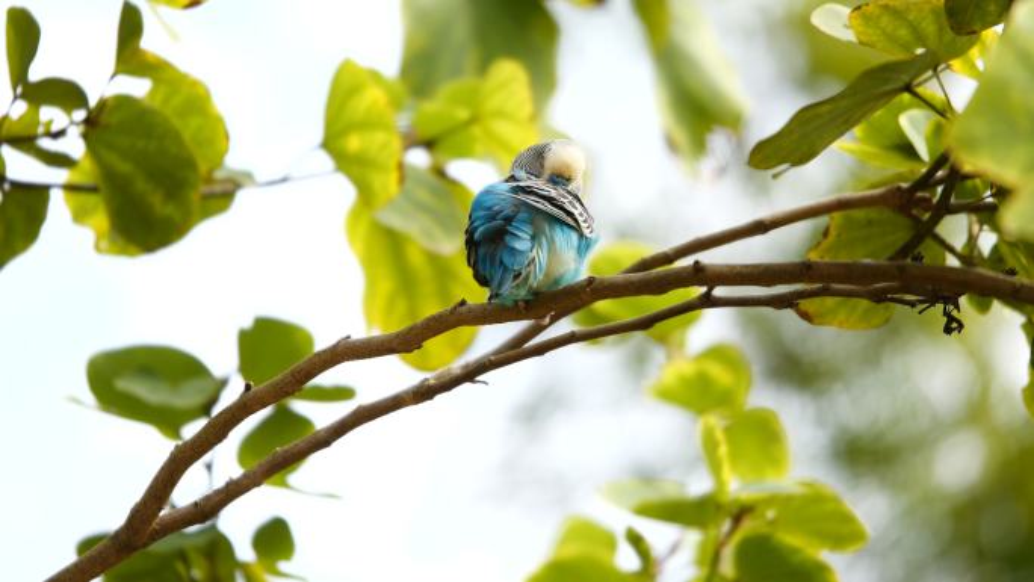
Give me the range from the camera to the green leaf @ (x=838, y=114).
Roughly 78.0 centimeters
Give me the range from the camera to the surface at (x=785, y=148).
Roughly 79.0 centimeters
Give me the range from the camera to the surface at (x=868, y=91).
Roughly 78.2 centimeters
